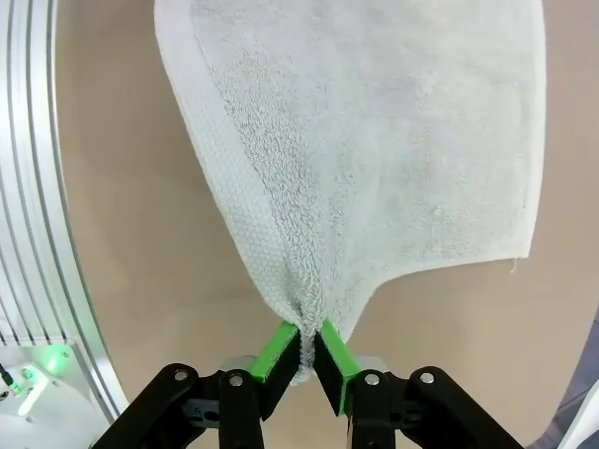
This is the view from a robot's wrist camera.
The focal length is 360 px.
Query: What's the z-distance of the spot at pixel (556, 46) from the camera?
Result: 25.2 cm
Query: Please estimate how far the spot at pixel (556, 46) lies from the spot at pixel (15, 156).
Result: 58.7 cm
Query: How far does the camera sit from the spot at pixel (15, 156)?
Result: 31.4 cm
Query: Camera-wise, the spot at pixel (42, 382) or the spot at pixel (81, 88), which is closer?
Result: The spot at pixel (81, 88)
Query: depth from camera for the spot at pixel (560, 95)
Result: 26.6 cm
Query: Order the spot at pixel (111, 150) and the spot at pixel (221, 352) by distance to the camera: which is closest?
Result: The spot at pixel (111, 150)
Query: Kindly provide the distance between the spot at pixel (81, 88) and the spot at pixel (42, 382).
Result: 40.2 cm
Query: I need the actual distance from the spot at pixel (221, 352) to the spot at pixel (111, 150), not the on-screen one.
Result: 17.7 cm
